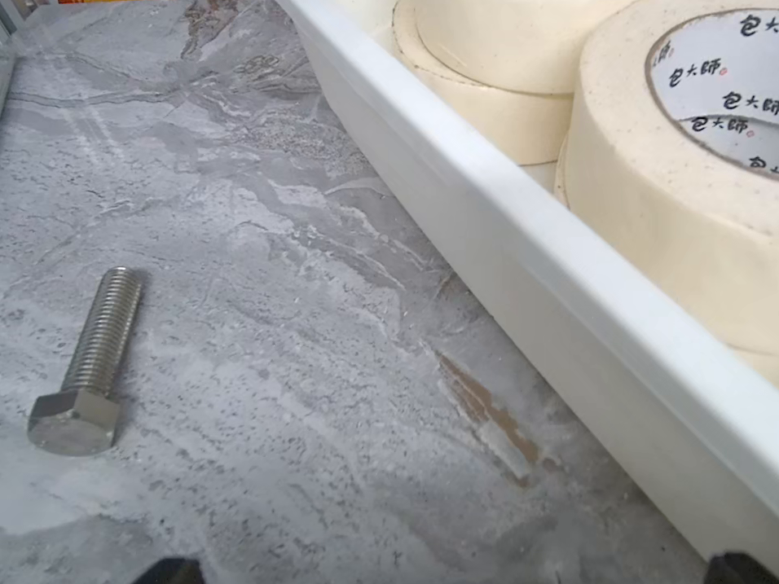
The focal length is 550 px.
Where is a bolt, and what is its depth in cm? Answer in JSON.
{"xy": [72, 420], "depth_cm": 16.2}
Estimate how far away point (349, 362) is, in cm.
18.7
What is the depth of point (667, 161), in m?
0.118
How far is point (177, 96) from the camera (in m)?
0.294
